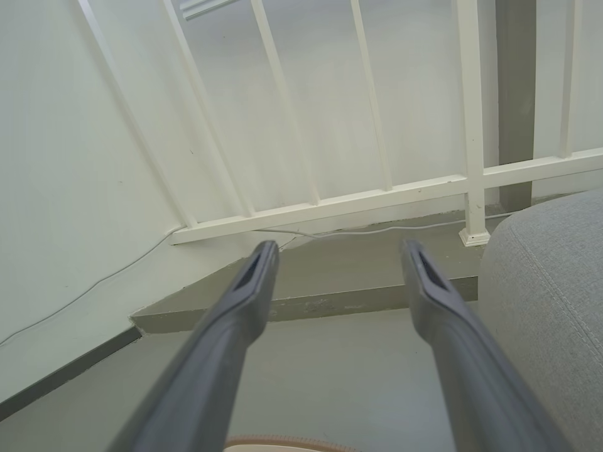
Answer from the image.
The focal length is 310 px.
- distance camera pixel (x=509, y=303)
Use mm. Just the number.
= 332
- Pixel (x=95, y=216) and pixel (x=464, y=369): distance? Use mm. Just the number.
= 962
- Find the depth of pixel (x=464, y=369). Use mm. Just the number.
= 63
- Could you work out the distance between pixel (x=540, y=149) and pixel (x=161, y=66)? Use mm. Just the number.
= 1045
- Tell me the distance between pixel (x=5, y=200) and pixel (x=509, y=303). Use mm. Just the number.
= 1016
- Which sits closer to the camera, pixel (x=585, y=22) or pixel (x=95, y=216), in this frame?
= pixel (x=585, y=22)
